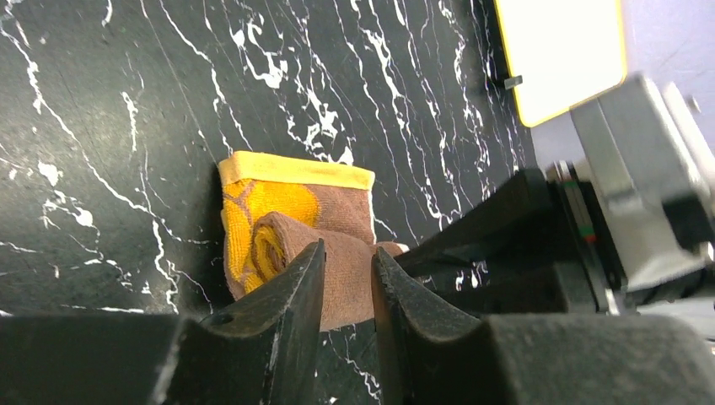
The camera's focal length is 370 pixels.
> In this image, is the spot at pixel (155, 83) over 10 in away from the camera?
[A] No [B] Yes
[A] No
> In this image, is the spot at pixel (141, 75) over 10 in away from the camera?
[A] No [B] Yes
[A] No
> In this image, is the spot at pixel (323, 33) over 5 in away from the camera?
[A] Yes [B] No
[A] Yes
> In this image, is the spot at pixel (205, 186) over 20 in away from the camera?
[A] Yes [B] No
[B] No
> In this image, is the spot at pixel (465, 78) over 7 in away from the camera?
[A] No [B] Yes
[B] Yes
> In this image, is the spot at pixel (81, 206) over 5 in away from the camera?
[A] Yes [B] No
[A] Yes
